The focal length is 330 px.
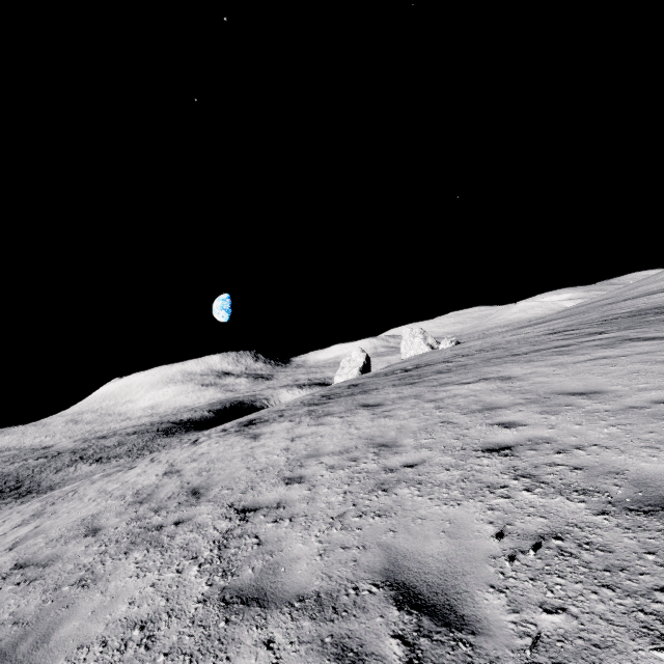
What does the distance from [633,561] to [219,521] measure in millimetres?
5140

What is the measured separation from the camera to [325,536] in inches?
161

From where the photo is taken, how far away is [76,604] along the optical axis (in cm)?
410

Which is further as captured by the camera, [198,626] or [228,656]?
[198,626]

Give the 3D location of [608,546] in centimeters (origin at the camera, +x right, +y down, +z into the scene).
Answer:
(235, 182, 282)

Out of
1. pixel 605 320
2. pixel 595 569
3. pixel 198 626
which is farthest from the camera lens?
pixel 605 320

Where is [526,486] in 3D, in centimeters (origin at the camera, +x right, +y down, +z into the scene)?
(236, 187, 402)

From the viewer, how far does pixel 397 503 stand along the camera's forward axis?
14.5 ft

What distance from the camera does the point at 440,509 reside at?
4023mm

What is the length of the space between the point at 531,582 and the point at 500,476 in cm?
185

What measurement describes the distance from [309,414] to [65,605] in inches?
352

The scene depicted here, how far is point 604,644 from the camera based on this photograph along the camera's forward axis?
2.07 meters

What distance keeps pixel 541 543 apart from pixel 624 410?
12.1 ft

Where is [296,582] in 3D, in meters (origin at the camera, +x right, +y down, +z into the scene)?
(-0.37, 2.56, 3.39)

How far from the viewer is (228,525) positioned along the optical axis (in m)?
5.10

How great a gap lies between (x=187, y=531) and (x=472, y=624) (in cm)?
451

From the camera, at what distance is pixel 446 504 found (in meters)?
4.10

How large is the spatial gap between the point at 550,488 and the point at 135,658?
14.8 ft

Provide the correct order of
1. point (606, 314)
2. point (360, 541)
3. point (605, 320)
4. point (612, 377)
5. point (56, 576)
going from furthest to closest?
point (606, 314)
point (605, 320)
point (612, 377)
point (56, 576)
point (360, 541)

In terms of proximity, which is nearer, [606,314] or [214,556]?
[214,556]

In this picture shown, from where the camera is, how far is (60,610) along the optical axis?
13.3 feet

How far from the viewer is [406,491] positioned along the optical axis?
4715 millimetres
